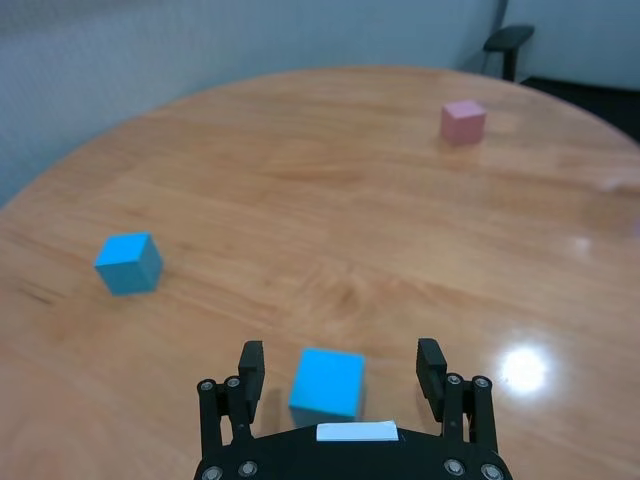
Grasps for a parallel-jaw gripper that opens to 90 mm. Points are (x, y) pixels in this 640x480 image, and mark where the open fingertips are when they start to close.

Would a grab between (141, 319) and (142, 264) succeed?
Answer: No

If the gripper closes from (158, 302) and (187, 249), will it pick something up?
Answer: No

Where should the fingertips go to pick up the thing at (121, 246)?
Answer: [[95, 280], [170, 277]]

